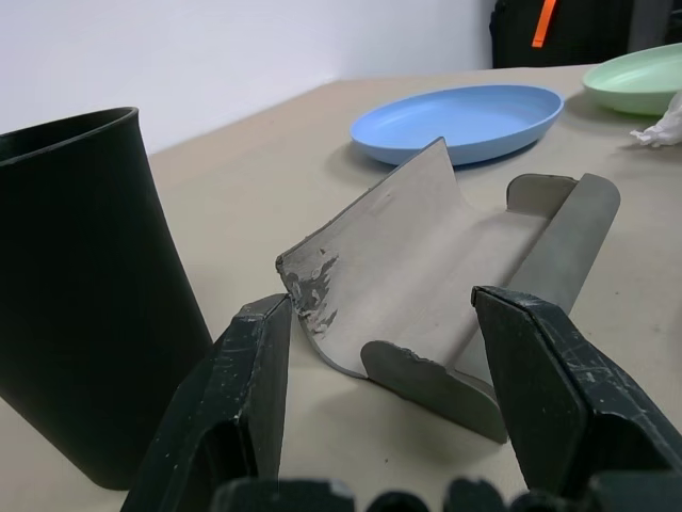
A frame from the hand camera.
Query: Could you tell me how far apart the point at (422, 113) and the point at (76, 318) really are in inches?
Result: 18.2 inches
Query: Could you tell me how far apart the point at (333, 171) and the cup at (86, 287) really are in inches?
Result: 12.5 inches
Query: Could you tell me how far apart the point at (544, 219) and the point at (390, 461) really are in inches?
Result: 6.9 inches
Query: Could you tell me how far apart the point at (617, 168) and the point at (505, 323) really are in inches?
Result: 10.9 inches
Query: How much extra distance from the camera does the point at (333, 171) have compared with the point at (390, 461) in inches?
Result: 10.6 inches
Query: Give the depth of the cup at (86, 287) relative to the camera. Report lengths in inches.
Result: 4.8 inches
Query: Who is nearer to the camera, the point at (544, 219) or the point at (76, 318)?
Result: the point at (76, 318)
